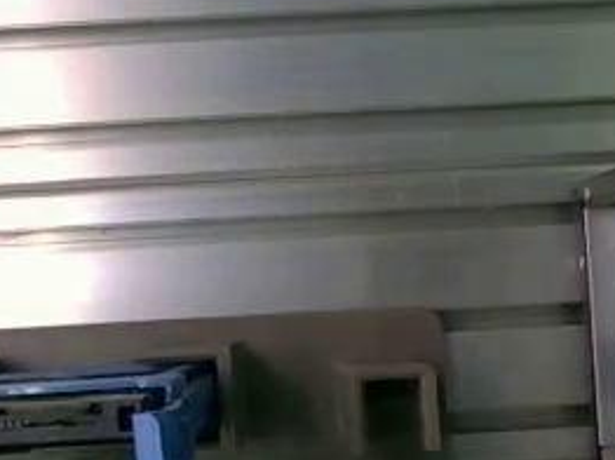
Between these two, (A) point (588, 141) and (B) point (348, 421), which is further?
(A) point (588, 141)

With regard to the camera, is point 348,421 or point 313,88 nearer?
point 348,421

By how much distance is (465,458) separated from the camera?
355 millimetres

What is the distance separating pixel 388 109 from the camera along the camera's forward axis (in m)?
0.365

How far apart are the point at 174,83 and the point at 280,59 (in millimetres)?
42

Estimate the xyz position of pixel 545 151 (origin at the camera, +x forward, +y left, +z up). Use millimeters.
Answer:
(365, -93, 31)

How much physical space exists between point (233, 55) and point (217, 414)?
14.2cm

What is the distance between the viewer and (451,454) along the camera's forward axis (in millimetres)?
354

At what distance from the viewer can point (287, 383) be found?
0.350 metres

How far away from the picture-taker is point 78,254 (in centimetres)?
35.9

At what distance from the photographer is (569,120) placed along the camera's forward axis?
1.202ft

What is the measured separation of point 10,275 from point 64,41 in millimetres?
94

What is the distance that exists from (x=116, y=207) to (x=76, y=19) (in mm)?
75

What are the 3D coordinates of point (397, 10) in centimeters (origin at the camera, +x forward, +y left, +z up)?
(36.9, -3.6, 8.6)

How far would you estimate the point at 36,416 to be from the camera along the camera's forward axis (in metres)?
0.203

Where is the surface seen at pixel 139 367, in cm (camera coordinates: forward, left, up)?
(33.2, 6.0, -4.9)

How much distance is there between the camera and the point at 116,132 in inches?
14.31

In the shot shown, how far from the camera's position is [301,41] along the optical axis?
367 millimetres

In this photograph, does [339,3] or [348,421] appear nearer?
[348,421]

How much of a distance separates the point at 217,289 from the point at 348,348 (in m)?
0.055
